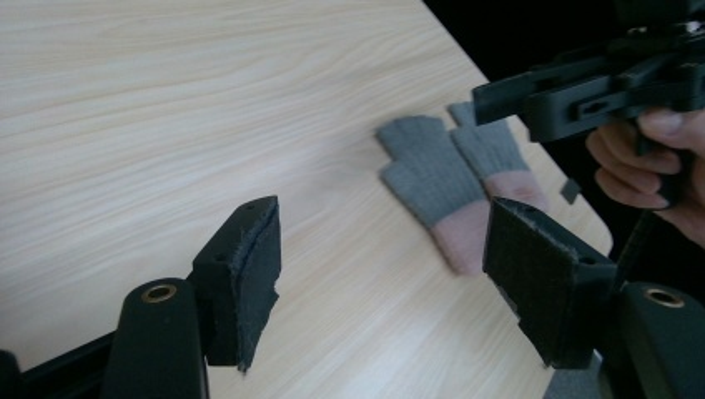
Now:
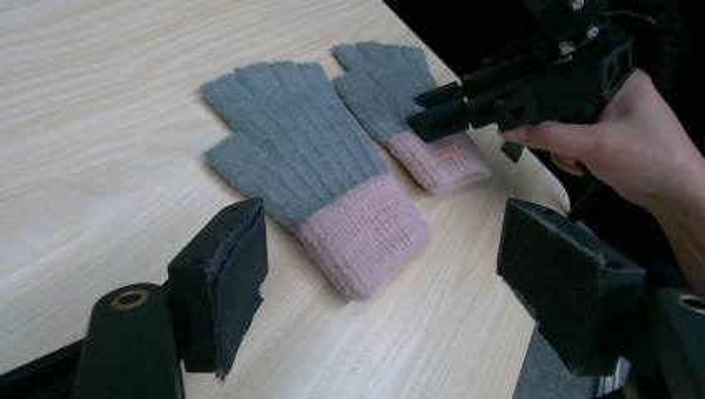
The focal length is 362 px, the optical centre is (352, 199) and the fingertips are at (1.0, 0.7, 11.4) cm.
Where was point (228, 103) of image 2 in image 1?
[391, 141]
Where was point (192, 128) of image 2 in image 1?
[370, 154]
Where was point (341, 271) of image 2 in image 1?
[459, 256]
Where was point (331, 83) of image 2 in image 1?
[448, 133]
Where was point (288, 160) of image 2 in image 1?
[427, 182]
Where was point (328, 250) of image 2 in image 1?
[452, 241]
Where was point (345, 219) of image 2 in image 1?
[461, 224]
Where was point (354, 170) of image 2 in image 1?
[465, 194]
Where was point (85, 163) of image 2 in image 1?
[321, 169]
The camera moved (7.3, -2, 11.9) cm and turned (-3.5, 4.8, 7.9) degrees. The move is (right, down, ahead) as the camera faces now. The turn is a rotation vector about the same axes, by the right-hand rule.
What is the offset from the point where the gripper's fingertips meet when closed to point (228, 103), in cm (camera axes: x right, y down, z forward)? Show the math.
In image 1: (391, 141)
Lens distortion: small
Without the rotation = (391, 141) rotated by (3.5, -4.8, -7.9) degrees = (351, 116)
Parallax in x = 351 - 228 = 123 px
Pixels from centre = 351 - 352 = -1 px
Depth = (focal length * move right - pixels from centre * move ahead) / parallax = (362 * 7.3 - (-1) * 11.9) / 123 = (2642.6 - (-11.9)) / 123 = 2654.5 / 123 = 21.6 cm
Right of the camera = (x - centre x) * depth / focal length = (228 - 352) * 21.6 / 362 = -7.4 cm
Down from the camera = (y - centre y) * depth / focal length = (103 - 199) * 21.6 / 362 = -5.7 cm
Offset = (right, down, depth) - fingertips = (-7.4, -5.7, 21.6) - (1.0, 0.7, 11.4) = (-8.4, -6.4, 10.2) cm
Would closing now pinch that exact spot? no
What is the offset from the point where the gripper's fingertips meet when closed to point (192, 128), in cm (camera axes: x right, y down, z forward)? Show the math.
In image 1: (370, 154)
Lens distortion: small
Without the rotation = (370, 154) rotated by (3.5, -4.8, -7.9) degrees = (332, 131)
Parallax in x = 332 - 192 = 140 px
Pixels from centre = 332 - 352 = -20 px
Depth = (focal length * move right - pixels from centre * move ahead) / parallax = (362 * 7.3 - (-20) * 11.9) / 140 = (2642.6 - (-238)) / 140 = 2880.6 / 140 = 20.6 cm
Right of the camera = (x - centre x) * depth / focal length = (192 - 352) * 20.6 / 362 = -9.1 cm
Down from the camera = (y - centre y) * depth / focal length = (128 - 199) * 20.6 / 362 = -4.0 cm
Offset = (right, down, depth) - fingertips = (-9.1, -4.0, 20.6) - (1.0, 0.7, 11.4) = (-10.1, -4.7, 9.2) cm
Would closing now pinch that exact spot? no
